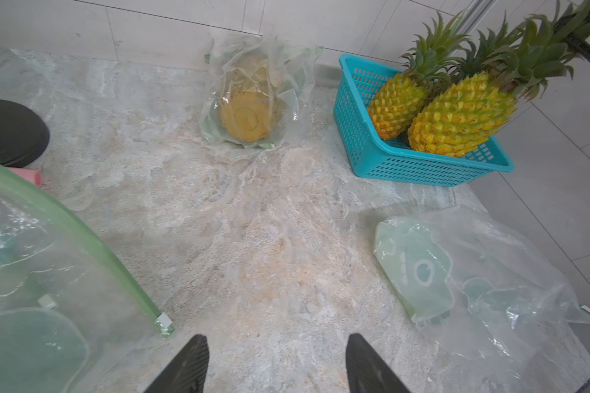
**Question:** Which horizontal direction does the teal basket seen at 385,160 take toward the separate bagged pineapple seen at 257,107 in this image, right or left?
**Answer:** left

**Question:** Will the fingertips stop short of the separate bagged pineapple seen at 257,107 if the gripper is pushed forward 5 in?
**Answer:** Yes

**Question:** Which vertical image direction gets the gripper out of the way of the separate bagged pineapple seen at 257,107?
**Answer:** down

